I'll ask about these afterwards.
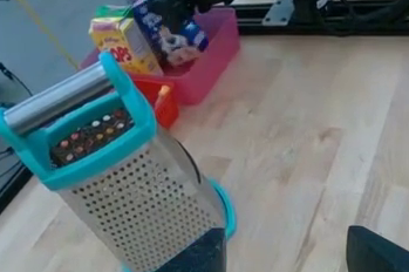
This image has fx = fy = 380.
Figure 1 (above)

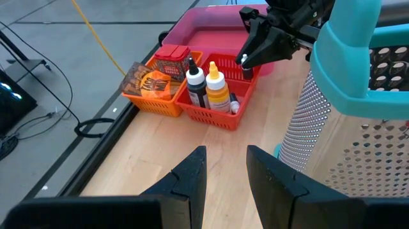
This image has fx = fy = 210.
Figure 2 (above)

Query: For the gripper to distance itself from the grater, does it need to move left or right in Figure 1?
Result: right
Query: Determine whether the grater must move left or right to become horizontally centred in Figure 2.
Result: left
